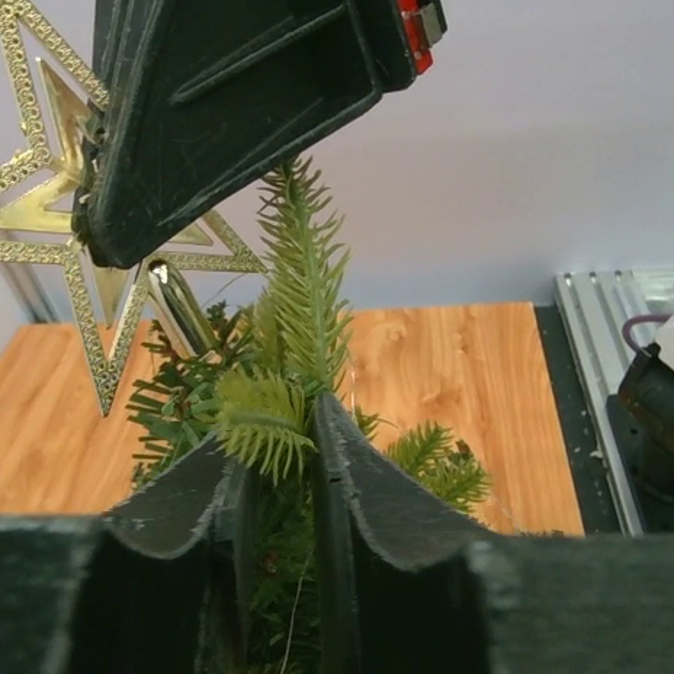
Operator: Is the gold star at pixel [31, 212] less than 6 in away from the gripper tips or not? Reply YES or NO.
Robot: YES
